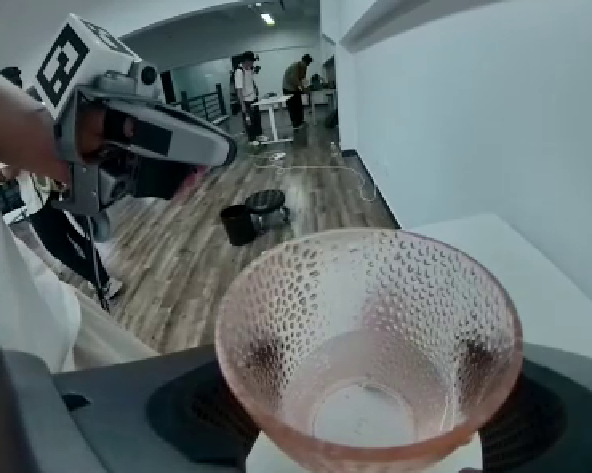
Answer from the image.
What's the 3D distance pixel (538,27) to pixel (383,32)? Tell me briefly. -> Around 147.0 cm, point to point.
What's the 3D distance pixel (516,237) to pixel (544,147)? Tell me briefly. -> Around 22.7 cm, point to point.
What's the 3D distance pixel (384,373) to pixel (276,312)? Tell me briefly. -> Around 5.6 cm, point to point.
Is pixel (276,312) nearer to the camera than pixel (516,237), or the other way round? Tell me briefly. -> Pixel (276,312), I think.
